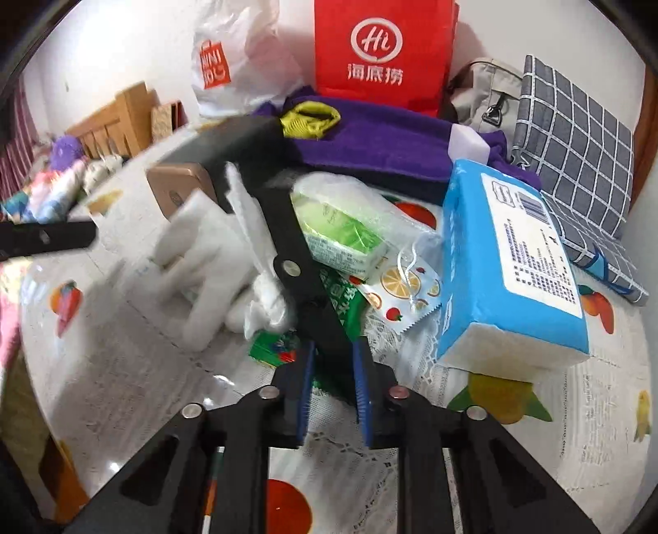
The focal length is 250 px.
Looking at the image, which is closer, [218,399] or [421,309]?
[218,399]

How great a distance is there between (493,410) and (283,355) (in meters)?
0.129

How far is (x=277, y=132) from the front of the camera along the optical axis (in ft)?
0.711

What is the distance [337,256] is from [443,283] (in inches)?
3.09

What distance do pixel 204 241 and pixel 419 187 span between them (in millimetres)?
188

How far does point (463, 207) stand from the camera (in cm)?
14.3

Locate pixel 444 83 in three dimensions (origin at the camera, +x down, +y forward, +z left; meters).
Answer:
(-0.318, 0.288, -0.178)

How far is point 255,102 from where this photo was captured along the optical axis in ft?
1.193

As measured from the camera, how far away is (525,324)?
0.290 feet

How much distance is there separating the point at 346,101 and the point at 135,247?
38.1cm

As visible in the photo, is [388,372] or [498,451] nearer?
[498,451]

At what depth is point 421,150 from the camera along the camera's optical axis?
0.301 m

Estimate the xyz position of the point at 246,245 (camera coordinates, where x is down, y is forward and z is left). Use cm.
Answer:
(-2.1, 14.7, 5.4)

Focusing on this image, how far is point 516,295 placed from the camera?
3.79 inches

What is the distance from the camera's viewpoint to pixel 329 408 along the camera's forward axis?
0.120 meters

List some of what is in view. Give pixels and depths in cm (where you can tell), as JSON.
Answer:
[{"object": "checked cushion", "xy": [576, 152]}, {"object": "grey bag", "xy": [481, 95], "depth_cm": 27.7}, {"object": "blue tissue pack", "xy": [510, 263], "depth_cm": 10.7}, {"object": "black riveted bar", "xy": [288, 247], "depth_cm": 13.4}, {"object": "plush", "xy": [198, 263], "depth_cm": 14.8}, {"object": "green box", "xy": [341, 222], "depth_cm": 15.1}]

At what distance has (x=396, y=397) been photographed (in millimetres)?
73

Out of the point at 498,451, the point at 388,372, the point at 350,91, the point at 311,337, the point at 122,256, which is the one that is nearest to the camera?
the point at 498,451
